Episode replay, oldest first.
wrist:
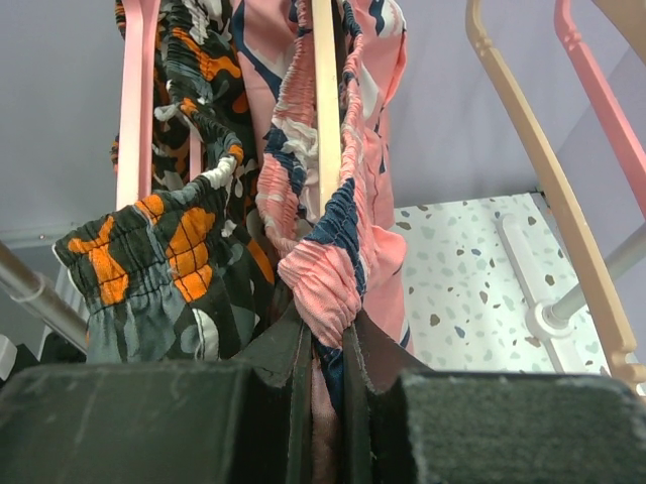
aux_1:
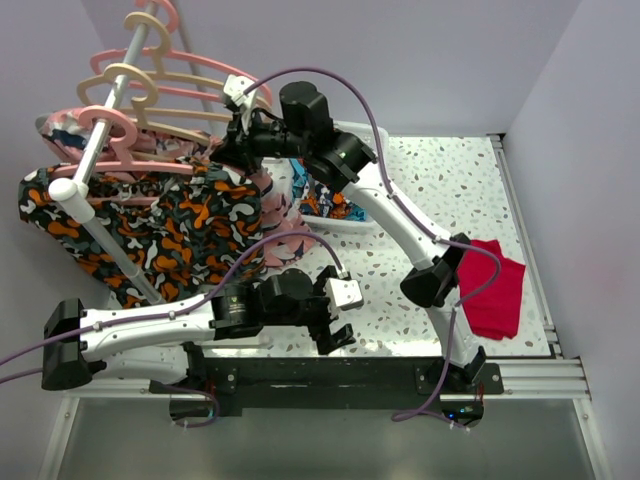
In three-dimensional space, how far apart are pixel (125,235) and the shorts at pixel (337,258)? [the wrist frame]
About 5.6 cm
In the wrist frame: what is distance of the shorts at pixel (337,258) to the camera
About 10.0 cm
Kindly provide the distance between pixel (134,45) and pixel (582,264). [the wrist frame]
About 23.7 cm
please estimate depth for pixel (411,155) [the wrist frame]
About 64.3 cm
